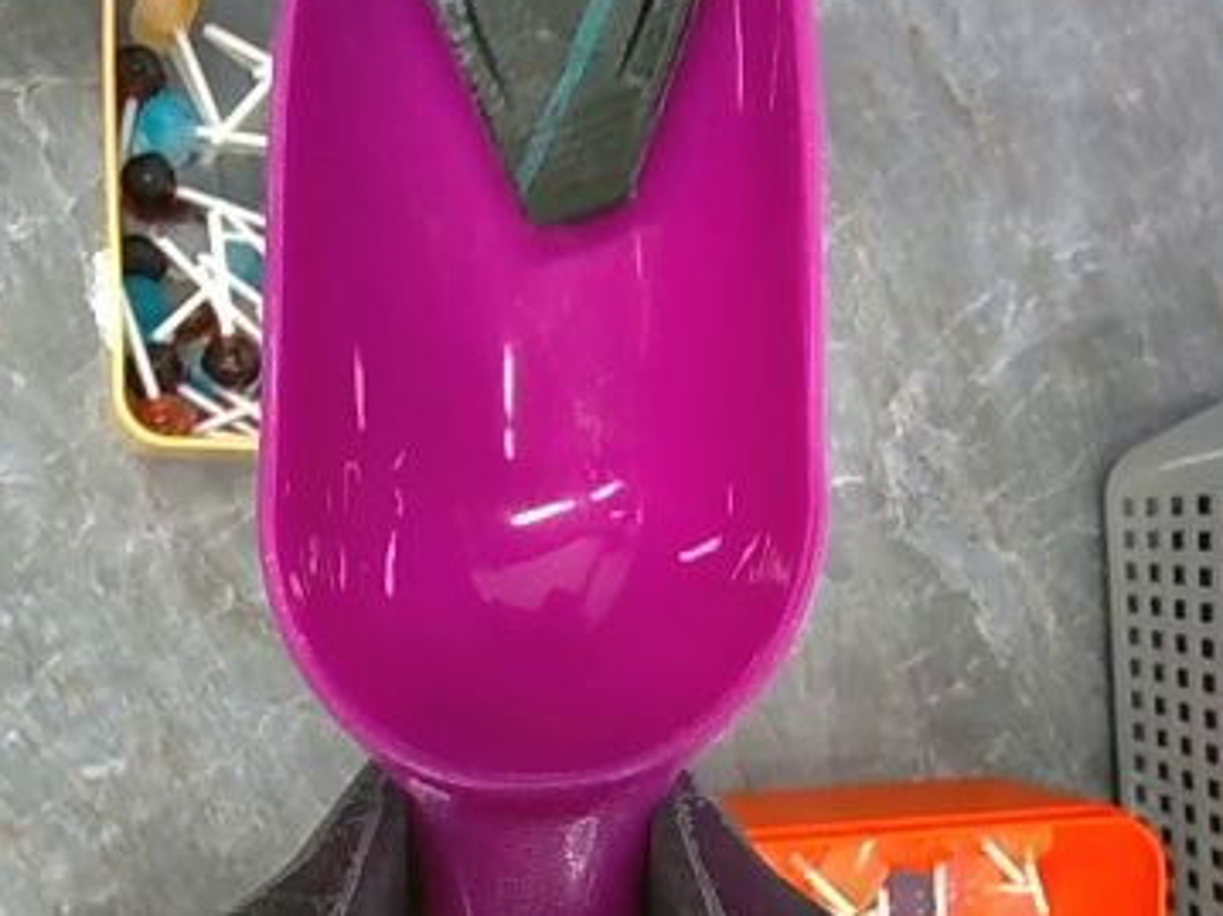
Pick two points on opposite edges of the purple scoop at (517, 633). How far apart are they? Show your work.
Actual span ≈ 5.0 cm
Edge pixels: (283, 632), (790, 636)
Apparent span = √((790 - 283)² + (636 - 632)²) = 507 px
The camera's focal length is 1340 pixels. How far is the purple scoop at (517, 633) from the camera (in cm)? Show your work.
Depth = focal length · actual span / apparent span = 1340 · 5.0 / 507 = 13.2 cm
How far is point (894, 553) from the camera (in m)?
0.421
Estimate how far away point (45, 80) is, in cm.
32.9
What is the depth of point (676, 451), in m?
0.143
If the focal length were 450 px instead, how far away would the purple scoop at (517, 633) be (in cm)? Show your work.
Depth = focal length · actual span / apparent span = 450 · 5.0 / 507 = 4.4 cm
